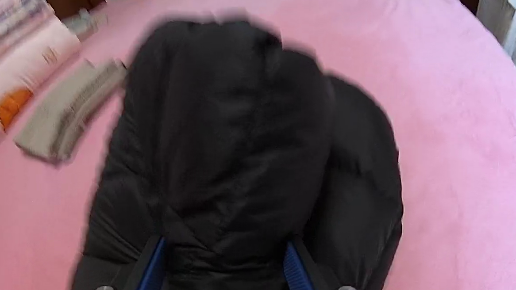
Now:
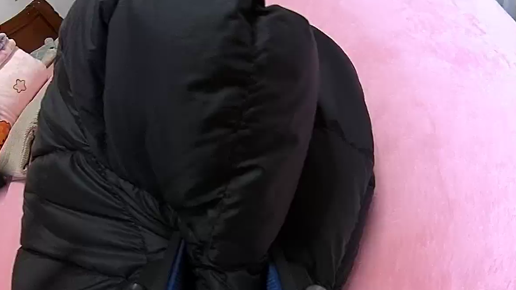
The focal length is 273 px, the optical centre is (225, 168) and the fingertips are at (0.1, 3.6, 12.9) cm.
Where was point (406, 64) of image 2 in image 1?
[448, 151]
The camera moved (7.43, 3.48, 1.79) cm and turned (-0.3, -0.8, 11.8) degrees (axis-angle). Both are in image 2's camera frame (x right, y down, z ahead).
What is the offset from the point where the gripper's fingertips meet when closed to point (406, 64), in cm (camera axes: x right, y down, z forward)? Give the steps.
In image 1: (448, 151)
Lens distortion: too large to triangulate
Depth: about 23.1 cm
Right of the camera: about 19.6 cm
Down from the camera: about -11.3 cm
Offset = (right, down, depth) - fingertips = (19.6, -11.3, 23.1) - (0.1, 3.6, 12.9) = (19.5, -14.9, 10.2) cm
If I closed now, would that point be between the fingertips? no
